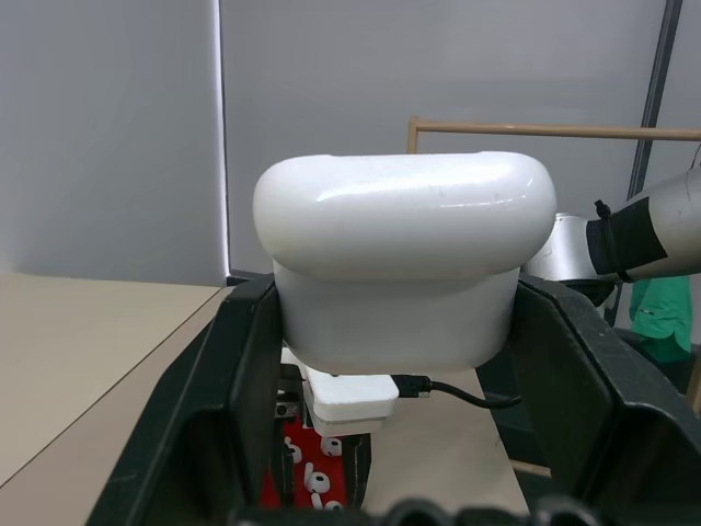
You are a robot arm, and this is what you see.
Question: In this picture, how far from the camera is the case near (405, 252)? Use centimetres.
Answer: Approximately 7.3 centimetres.

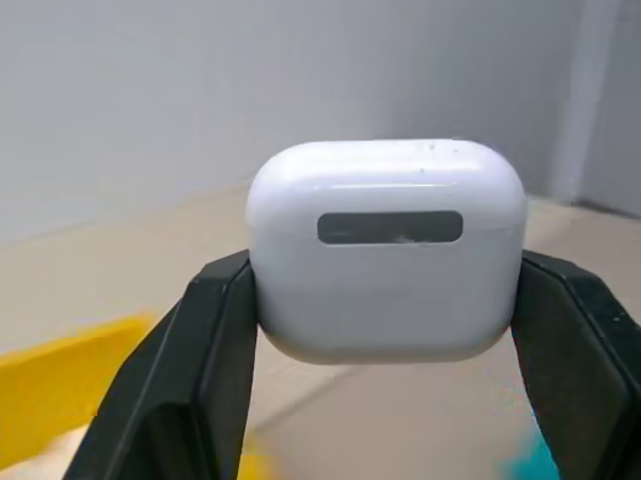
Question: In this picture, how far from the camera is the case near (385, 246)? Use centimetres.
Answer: Approximately 8.2 centimetres.

